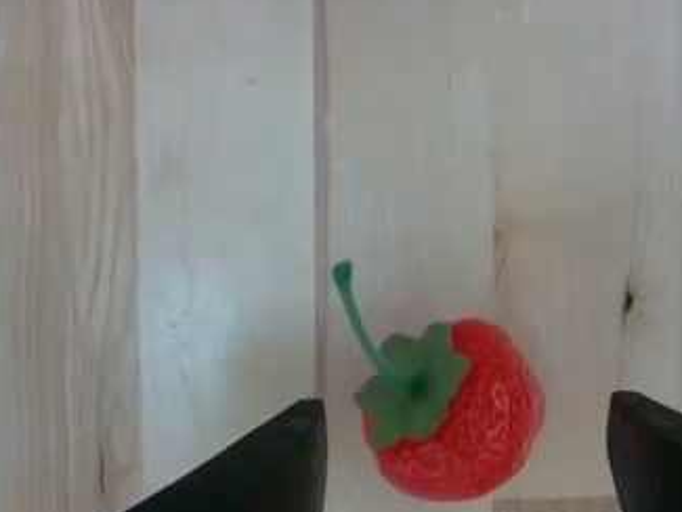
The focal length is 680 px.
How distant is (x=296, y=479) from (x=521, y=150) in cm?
10.9

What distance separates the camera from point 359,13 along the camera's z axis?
0.170m

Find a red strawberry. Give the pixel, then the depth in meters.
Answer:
(445, 410), 0.140 meters

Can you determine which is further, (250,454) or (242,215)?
(242,215)

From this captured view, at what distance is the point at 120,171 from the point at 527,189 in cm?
10.0

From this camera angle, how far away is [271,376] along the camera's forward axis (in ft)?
0.555

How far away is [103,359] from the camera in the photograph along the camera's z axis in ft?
0.568

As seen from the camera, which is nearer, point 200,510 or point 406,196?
point 200,510

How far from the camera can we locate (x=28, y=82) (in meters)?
0.177

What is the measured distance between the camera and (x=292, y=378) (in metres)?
0.169

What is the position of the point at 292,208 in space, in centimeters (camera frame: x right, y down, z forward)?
(-1.1, -1.1, 17.0)

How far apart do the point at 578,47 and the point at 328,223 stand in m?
0.075

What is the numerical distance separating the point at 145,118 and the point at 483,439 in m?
0.111

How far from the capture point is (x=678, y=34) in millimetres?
163

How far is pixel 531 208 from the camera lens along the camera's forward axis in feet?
0.541

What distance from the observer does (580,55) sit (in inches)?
6.50

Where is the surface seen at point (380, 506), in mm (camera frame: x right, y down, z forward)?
(10, 63, 166)
